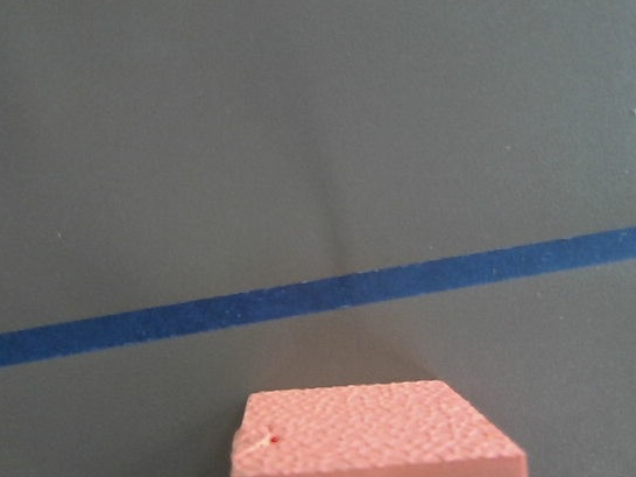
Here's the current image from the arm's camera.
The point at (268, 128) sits 16.4 cm from the camera.
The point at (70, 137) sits 16.1 cm from the camera.
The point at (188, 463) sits 16.0 cm from the camera.
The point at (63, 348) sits 15.9 cm from the camera.
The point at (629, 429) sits 16.8 cm from the camera.
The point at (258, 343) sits 16.2 cm from the camera.
